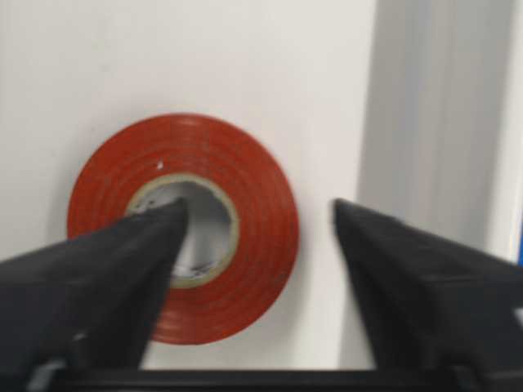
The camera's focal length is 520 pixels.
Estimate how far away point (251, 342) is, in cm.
18.6
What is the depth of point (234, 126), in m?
0.16
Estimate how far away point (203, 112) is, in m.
0.18
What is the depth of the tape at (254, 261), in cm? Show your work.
Actual size ~ 7.3 cm
Opposite edges: (117, 133), (266, 311)
Size in pixels = sqrt((266 - 117)**2 + (311 - 133)**2) = 232 px
Distance from the camera = focal length * actual size / size in pixels = 520 * 7.3 / 232 = 16.4 cm
